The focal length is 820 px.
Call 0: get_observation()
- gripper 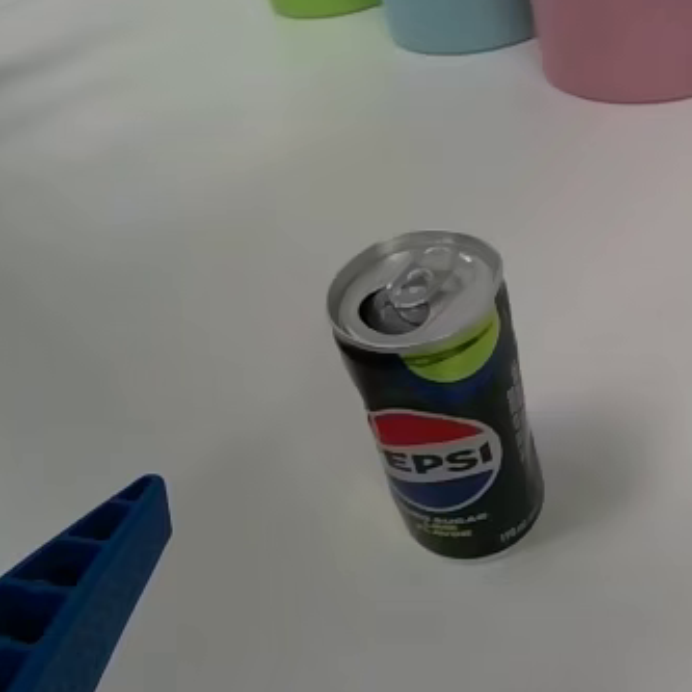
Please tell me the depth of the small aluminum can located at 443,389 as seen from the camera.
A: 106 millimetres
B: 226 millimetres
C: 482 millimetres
B
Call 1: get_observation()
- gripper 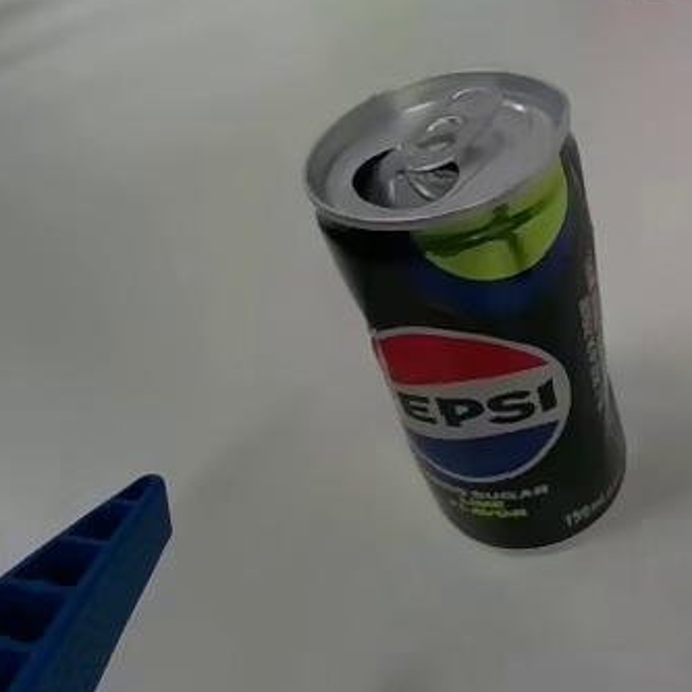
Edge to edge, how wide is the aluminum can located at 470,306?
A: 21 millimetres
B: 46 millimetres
B
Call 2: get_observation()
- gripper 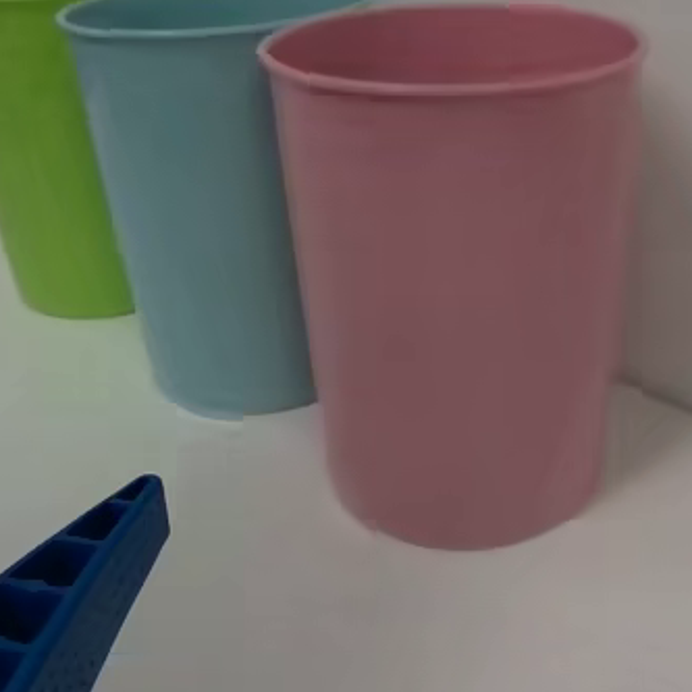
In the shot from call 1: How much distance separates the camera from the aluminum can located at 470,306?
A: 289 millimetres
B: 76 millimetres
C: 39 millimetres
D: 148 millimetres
D
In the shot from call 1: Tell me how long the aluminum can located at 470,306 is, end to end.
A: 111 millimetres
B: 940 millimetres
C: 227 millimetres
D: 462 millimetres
A
